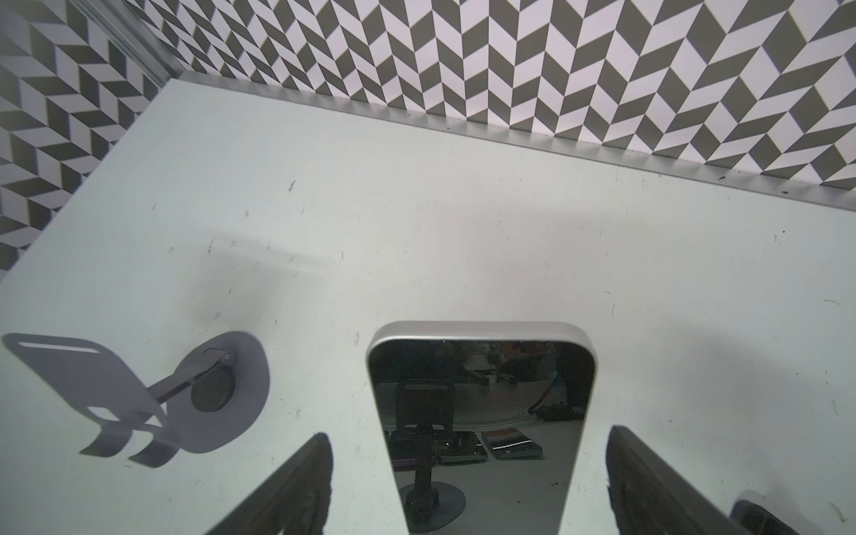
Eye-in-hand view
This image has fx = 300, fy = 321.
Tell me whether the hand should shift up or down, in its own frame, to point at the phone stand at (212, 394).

down

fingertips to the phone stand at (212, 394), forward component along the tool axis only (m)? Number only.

0.107

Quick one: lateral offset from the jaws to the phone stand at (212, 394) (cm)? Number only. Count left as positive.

18.6

